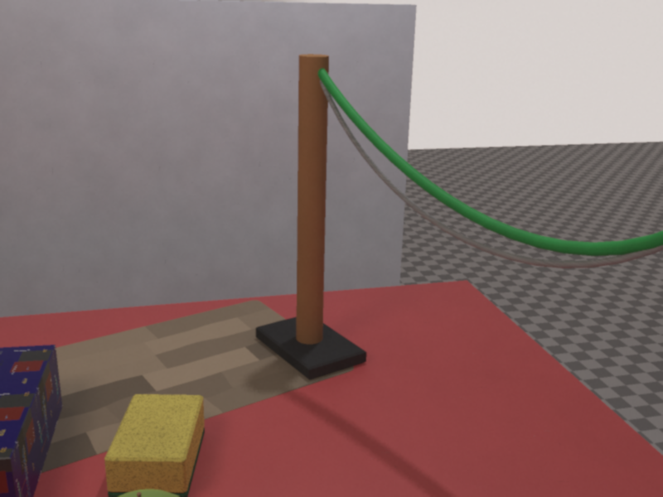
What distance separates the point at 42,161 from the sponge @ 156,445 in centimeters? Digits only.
65.3
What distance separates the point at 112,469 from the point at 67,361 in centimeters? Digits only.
24.0
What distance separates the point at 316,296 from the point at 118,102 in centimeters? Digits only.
50.9
